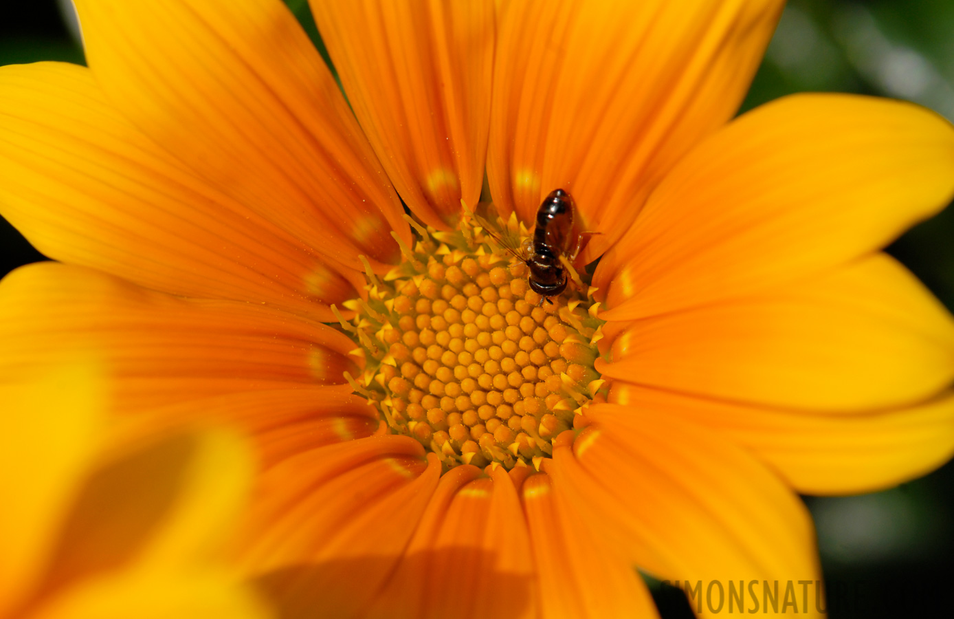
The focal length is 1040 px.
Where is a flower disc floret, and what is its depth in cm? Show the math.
Pixel: (475, 349)
Opposite edges: (368, 270), (582, 427)
Size in the image = sqrt((582 - 368)**2 + (427 - 270)**2) = 265 px
Physical size ~ 1.9 cm
Distance from the camera = focal length * physical size / size in the image = 1040 * 1.9 / 265 = 7.5 cm
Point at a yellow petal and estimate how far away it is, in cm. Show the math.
Pixel: (268, 419)
Opposite edges: (115, 429), (379, 417)
Size in the image = sqrt((379 - 115)**2 + (429 - 417)**2) = 264 px
Physical size ~ 1.7 cm
Distance from the camera = focal length * physical size / size in the image = 1040 * 1.7 / 264 = 6.7 cm
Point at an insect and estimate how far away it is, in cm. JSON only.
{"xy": [550, 245], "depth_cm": 6.9}
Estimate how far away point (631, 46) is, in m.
0.06
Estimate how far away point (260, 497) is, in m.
0.06
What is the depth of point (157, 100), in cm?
6.4
